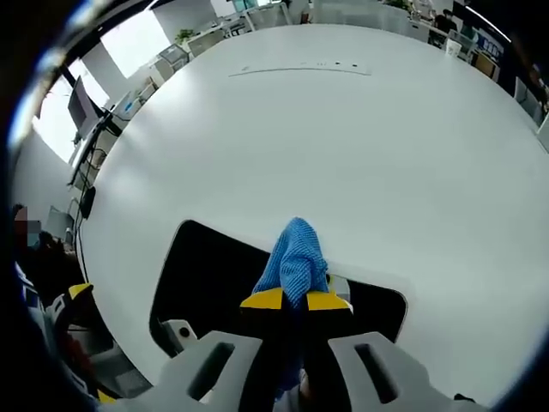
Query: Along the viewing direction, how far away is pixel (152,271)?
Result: roughly 0.16 m
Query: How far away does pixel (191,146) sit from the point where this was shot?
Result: roughly 0.23 m
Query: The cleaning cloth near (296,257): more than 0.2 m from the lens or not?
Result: no
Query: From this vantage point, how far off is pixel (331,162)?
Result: roughly 0.17 m
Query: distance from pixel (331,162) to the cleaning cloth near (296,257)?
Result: roughly 0.10 m
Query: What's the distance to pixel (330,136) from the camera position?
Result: roughly 0.18 m
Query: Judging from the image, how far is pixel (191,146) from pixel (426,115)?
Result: roughly 0.35 m
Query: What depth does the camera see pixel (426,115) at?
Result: roughly 0.17 m
